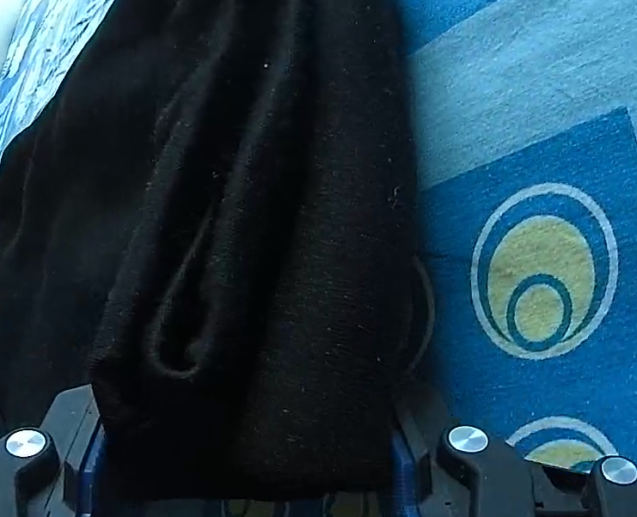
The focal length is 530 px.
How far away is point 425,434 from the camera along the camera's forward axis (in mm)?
84

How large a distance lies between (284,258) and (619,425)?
0.225 ft

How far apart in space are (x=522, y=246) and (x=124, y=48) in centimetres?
12.2

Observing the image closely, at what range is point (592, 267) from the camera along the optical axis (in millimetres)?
93

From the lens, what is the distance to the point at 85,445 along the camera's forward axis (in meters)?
0.078

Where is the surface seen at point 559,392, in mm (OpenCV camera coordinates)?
(47, 26, 92)

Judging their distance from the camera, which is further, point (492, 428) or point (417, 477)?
point (492, 428)

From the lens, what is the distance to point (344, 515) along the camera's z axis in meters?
0.121

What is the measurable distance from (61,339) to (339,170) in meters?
0.125

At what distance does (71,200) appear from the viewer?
0.558 ft

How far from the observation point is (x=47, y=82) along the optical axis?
0.573 meters

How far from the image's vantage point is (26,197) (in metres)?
0.209

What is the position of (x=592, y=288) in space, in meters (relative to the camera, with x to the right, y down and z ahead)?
(0.053, 0.007, 0.092)

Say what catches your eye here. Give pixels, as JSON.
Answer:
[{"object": "pants", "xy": [241, 149]}]

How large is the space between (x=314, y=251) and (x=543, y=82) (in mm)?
69

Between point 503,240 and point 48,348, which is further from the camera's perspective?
point 48,348

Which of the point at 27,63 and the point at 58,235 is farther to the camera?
the point at 27,63

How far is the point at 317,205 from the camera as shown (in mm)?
87
